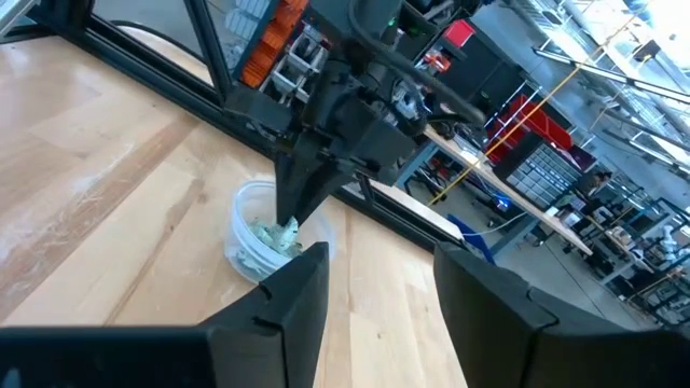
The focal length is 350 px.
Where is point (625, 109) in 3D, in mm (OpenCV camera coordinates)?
(3307, -1025, 4092)

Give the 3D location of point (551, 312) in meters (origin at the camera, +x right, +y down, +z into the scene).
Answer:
(0.037, 0.021, 0.063)

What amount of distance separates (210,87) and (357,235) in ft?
0.967

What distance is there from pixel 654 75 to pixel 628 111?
43.0cm

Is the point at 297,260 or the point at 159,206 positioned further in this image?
the point at 159,206

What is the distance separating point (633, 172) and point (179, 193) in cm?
515.1

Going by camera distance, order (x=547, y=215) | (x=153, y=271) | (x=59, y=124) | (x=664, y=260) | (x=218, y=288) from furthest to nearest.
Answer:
(x=664, y=260) → (x=547, y=215) → (x=59, y=124) → (x=218, y=288) → (x=153, y=271)

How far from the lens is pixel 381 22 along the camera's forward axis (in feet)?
0.783

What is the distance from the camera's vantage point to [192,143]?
16.02 inches

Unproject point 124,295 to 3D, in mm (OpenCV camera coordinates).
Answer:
(-149, 67, 231)

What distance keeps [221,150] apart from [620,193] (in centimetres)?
497.3

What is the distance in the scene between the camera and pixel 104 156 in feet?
1.015

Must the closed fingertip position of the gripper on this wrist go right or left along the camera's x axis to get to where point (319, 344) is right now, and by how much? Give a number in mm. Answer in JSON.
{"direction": "left", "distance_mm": 18}

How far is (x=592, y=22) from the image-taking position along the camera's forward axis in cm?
402.4

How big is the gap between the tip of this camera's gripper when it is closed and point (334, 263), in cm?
30.4

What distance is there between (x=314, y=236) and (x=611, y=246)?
16.288 ft

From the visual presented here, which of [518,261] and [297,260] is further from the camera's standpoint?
[518,261]

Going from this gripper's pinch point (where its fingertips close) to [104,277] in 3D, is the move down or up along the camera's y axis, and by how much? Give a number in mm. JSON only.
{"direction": "down", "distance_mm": 37}

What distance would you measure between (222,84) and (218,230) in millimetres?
209

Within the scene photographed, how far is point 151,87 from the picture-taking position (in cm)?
43.7

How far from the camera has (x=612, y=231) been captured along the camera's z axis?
13.517ft

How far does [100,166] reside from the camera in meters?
0.300

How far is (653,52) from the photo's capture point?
3767 mm

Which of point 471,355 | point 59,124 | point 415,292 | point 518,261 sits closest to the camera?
point 471,355

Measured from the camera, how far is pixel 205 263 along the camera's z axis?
29.3 centimetres

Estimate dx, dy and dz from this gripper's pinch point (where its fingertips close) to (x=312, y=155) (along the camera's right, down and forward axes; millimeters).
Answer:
(-40, -51, 179)

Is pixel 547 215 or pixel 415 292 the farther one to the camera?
pixel 547 215
